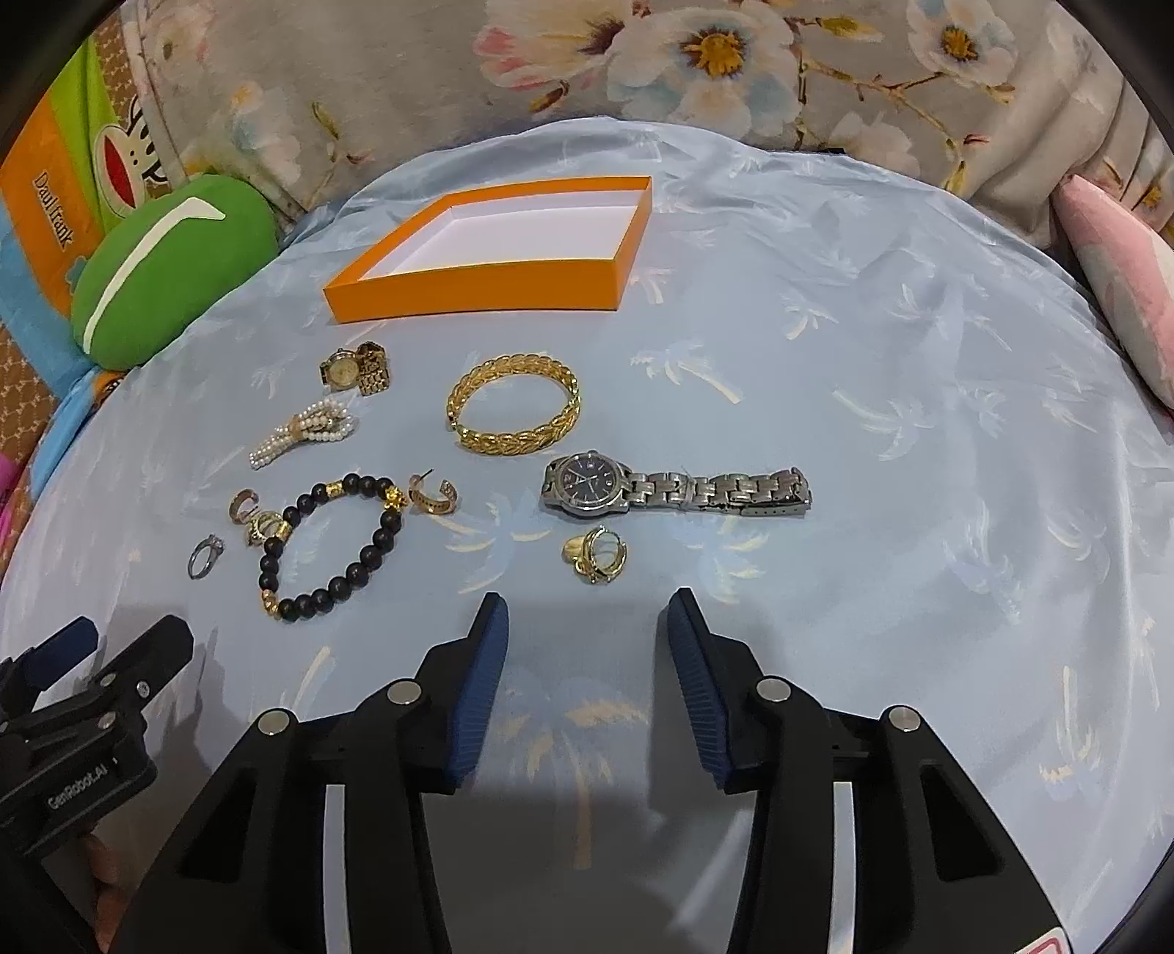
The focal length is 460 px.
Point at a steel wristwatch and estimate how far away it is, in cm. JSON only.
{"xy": [588, 485], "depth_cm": 15.3}
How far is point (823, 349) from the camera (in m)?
0.205
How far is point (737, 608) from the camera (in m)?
0.127
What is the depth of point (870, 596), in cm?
12.2
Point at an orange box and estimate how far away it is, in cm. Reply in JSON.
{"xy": [552, 243], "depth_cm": 31.5}
